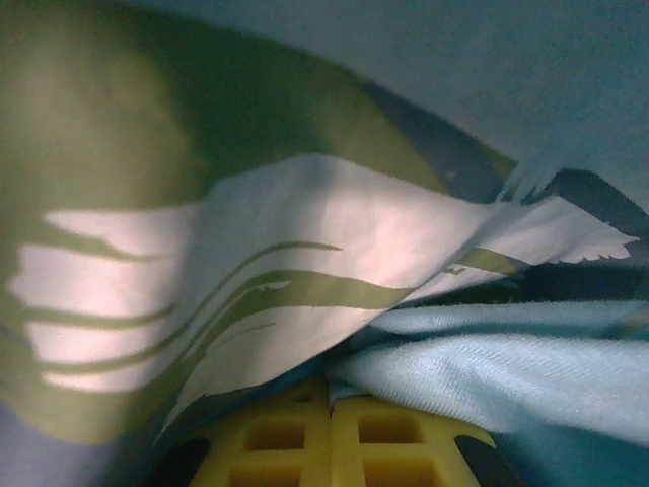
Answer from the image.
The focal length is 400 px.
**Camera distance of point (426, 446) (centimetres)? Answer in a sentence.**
The image puts point (426, 446) at a depth of 6.1 cm.

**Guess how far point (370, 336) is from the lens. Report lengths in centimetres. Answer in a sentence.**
The distance from the camera to point (370, 336) comes out to 8.1 cm.

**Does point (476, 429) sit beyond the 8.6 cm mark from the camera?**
no

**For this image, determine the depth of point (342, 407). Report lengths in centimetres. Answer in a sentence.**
Seen from the camera, point (342, 407) lies at a depth of 7.4 cm.

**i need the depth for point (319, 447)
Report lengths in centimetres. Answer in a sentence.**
The camera is separated from point (319, 447) by 6.2 cm.

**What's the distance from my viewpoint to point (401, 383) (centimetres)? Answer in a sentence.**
The z-distance from the camera to point (401, 383) is 7.0 cm.

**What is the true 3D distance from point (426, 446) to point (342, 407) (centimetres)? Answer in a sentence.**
The real-world distance between point (426, 446) and point (342, 407) is approximately 1.8 cm.

